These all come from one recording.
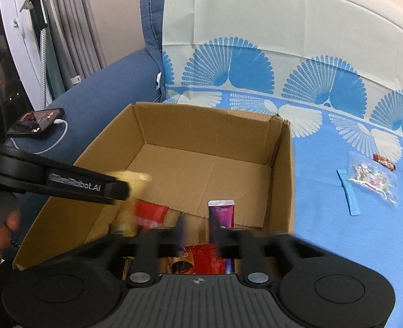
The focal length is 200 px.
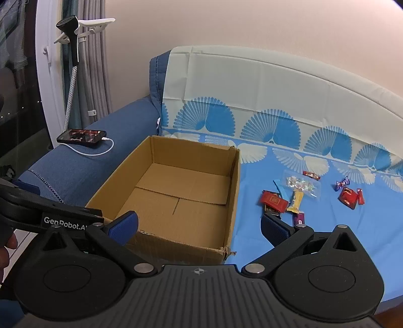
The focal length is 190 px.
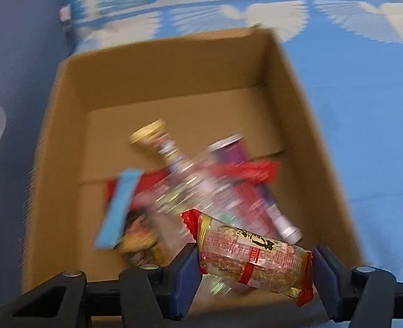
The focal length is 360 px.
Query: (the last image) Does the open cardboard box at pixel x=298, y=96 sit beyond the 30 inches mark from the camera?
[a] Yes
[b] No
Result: b
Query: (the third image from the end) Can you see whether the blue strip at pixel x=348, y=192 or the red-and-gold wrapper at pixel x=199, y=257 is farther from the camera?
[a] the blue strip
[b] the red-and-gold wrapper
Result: a
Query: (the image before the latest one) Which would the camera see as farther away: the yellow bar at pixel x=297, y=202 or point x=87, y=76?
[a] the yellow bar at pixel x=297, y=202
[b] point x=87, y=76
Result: b
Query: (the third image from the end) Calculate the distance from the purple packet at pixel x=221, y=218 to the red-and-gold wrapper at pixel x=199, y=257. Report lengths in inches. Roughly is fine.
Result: 3 inches.
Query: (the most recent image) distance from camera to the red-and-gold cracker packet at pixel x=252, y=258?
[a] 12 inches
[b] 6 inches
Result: b
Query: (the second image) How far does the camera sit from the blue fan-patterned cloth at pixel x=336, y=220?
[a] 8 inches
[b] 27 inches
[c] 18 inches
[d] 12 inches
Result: c
